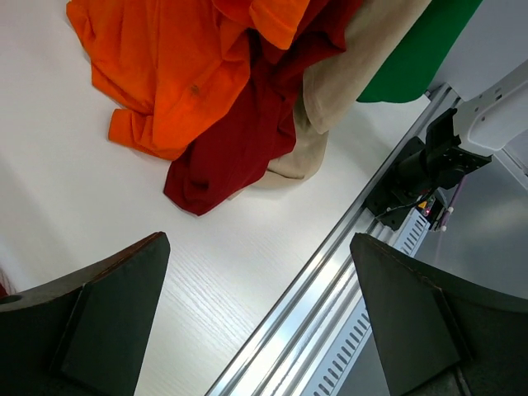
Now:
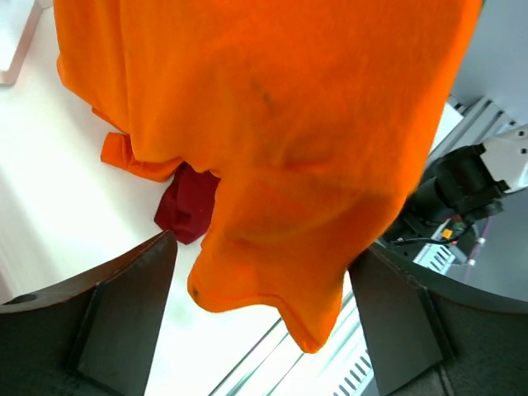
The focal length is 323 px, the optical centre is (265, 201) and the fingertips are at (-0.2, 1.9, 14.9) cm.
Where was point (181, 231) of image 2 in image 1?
[196, 202]
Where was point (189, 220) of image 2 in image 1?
[205, 190]
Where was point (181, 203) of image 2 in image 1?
[195, 173]
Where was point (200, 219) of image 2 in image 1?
[217, 189]
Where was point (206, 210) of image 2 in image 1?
[223, 179]
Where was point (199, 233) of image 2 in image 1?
[216, 202]
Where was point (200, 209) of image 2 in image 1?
[218, 179]
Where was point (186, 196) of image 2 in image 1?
[201, 166]
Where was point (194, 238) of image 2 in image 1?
[210, 208]
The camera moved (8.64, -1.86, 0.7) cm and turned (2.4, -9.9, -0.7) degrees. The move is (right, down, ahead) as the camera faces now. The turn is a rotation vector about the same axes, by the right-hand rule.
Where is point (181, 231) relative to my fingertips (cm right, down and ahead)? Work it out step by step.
Match in image 1: (196, 202)
Lens distortion: small
With the camera's turn undone = (196, 202) rotated by (-2.4, 9.9, 0.7) degrees = (253, 215)
Shift in x = 253 − 181 = 72 px
Pixels from centre = 253 − 265 = -12 px
Depth = (focal length × move right − pixels from centre × move ahead) ÷ shift = (323 × 8.64 − (-12) × 0.7) ÷ 72 = (2790.72 − (-8.4)) ÷ 72 = 2799.12 ÷ 72 = 38.9 cm
Right of the camera = (x − centre x) × depth ÷ focal length = (181 − 265) × 38.9 ÷ 323 = -10.1 cm
Down from the camera = (y − centre y) × depth ÷ focal length = (231 − 201) × 38.9 ÷ 323 = 3.6 cm
From the fingertips = (right, down, depth) − fingertips = (-10.1, 3.6, 38.9) − (-0.2, 1.9, 14.9) = (-9.9, 1.7, 24.0) cm
Between the fingers? no
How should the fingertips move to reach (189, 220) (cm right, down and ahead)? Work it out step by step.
Match in image 1: (205, 190)
Lens distortion: small
With the camera's turn undone = (205, 190) rotated by (-2.4, 9.9, 0.7) degrees = (262, 203)
Shift in x = 262 − 189 = 73 px
Pixels from centre = 262 − 265 = -3 px
Depth = (focal length × move right − pixels from centre × move ahead) ÷ shift = (323 × 8.64 − (-3) × 0.7) ÷ 73 = (2790.72 − (-2.1)) ÷ 73 = 2792.82 ÷ 73 = 38.3 cm
Right of the camera = (x − centre x) × depth ÷ focal length = (189 − 265) × 38.3 ÷ 323 = -9.0 cm
Down from the camera = (y − centre y) × depth ÷ focal length = (220 − 201) × 38.3 ÷ 323 = 2.3 cm
From the fingertips = (right, down, depth) − fingertips = (-9.0, 2.3, 38.3) − (-0.2, 1.9, 14.9) = (-8.8, 0.4, 23.4) cm
Between the fingers? no
